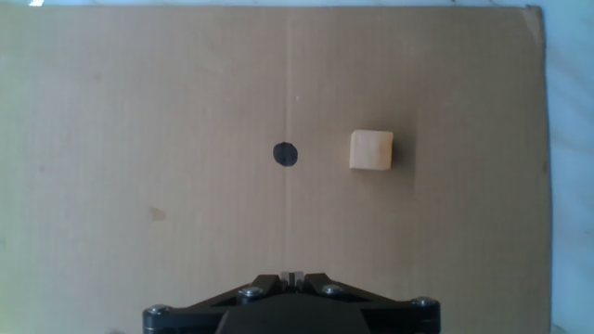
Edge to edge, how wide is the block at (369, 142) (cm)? Roughly 3.3 centimetres.
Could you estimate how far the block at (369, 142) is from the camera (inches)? Roughly 13.0 inches.
